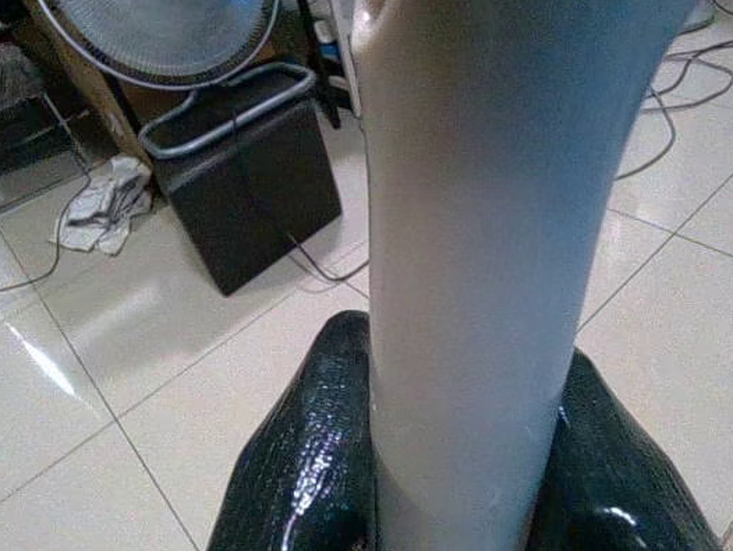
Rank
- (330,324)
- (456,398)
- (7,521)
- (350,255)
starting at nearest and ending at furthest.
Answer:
(456,398)
(330,324)
(7,521)
(350,255)

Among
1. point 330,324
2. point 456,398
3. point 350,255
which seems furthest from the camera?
point 350,255

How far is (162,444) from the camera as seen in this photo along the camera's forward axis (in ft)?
3.256

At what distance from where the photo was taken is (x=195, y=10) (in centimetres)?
106.0

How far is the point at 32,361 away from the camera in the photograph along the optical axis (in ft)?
3.943

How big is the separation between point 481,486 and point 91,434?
113.5cm

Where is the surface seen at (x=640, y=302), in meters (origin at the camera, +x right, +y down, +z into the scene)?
(0.497, 0.049, 1.005)

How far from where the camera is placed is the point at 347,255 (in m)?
1.247

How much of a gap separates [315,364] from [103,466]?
106.8 centimetres

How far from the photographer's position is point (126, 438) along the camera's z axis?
3.329 feet

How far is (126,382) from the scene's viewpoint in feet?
3.633

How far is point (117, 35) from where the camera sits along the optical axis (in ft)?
3.341

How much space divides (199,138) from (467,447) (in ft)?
3.751

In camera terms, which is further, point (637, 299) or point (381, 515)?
point (637, 299)

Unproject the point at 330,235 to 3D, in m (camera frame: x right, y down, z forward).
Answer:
(-0.080, -0.091, 1.307)

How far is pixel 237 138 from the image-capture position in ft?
3.694

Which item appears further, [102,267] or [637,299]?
[102,267]

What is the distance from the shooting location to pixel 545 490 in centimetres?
6.1

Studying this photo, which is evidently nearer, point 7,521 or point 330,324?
point 330,324

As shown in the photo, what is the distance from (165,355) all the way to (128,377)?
7.8 cm

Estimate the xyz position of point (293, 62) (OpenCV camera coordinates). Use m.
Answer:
(-0.165, -0.483, 1.302)

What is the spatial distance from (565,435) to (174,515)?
0.969 meters
